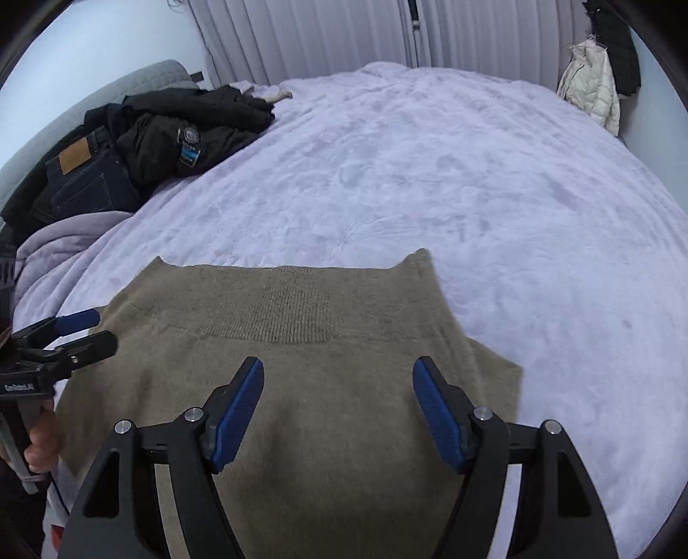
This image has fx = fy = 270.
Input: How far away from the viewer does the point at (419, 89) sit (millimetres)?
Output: 538 mm.
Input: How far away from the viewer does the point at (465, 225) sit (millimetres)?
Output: 227 mm.
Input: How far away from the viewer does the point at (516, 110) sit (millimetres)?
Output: 389 mm.
